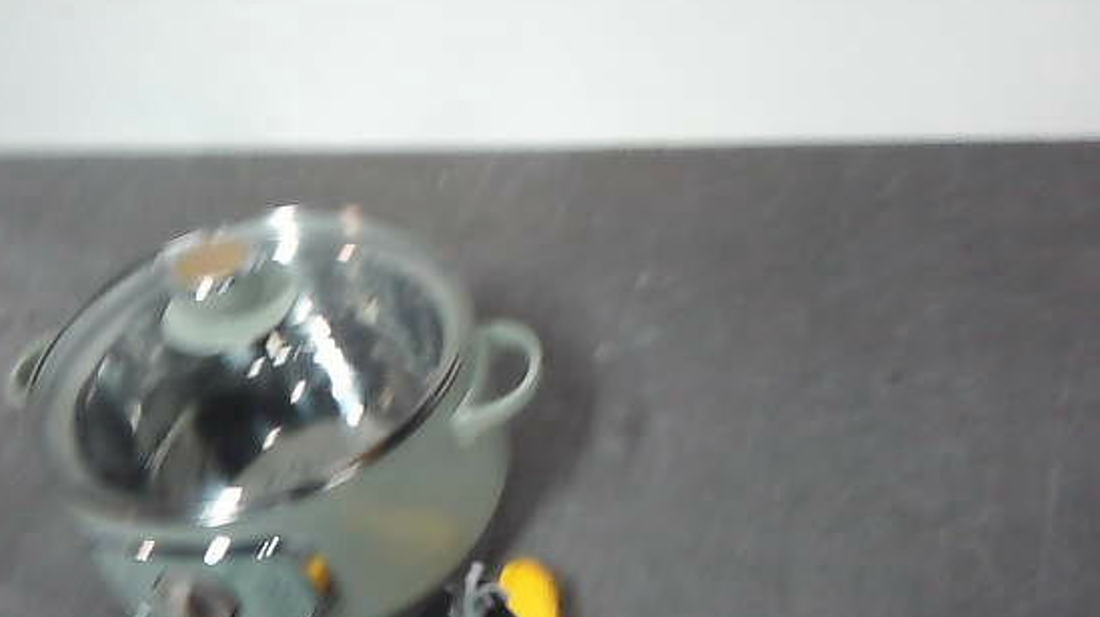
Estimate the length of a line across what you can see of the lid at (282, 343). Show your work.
True size ~ 21.9 cm
Opposite edges: (71, 484), (421, 251)
Apparent size = sqrt((421 - 71)**2 + (484 - 251)**2) = 420 px
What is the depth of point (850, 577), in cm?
47.5
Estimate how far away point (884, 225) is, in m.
0.660
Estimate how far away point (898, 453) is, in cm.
52.3
